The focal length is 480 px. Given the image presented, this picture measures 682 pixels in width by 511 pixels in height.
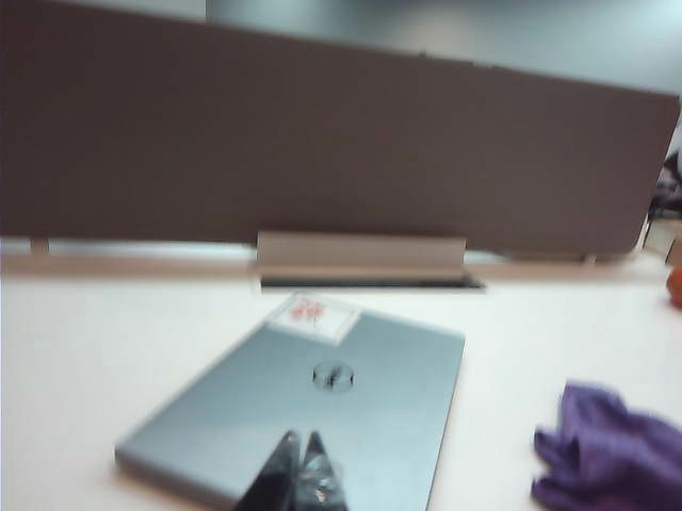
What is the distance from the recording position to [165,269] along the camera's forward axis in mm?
743

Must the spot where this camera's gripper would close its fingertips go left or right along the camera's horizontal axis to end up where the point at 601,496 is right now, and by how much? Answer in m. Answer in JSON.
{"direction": "right", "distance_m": 0.204}

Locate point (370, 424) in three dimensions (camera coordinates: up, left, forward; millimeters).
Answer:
(-145, -17, 419)

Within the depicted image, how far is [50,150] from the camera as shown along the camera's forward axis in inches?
27.37

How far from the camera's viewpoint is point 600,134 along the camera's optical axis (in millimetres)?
921

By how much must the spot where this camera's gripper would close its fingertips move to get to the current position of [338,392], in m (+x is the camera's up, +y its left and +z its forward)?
(-0.091, 0.002, 0.363)

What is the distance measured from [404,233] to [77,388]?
0.592 metres

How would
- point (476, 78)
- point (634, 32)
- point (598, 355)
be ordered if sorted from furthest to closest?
point (634, 32), point (476, 78), point (598, 355)

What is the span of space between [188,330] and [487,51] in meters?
2.718

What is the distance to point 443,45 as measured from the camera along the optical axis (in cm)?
282.9

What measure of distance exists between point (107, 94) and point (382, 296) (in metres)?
0.494

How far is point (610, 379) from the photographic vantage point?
1.937 ft

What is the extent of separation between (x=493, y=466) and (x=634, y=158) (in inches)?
31.48

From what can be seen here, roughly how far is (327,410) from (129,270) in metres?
0.439

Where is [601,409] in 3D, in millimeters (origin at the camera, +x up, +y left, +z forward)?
(-155, -254, 492)

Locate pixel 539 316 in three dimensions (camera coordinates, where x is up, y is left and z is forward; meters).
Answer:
(-0.093, -0.295, 0.755)

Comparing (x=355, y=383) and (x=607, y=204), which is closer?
(x=355, y=383)

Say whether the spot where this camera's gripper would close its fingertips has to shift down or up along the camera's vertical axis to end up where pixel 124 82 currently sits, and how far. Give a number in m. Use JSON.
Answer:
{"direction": "up", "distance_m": 0.283}

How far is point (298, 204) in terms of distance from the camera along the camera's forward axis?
32.35 inches

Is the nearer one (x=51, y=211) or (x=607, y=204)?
(x=51, y=211)

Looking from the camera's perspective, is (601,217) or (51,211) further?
(601,217)

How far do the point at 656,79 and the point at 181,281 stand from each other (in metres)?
2.793

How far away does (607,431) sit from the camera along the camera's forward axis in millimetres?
470

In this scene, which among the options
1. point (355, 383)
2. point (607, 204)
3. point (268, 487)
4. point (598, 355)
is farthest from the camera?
point (607, 204)

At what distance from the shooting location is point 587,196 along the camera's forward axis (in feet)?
3.193

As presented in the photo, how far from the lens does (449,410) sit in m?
0.454

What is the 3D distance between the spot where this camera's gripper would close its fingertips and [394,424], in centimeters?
34.9
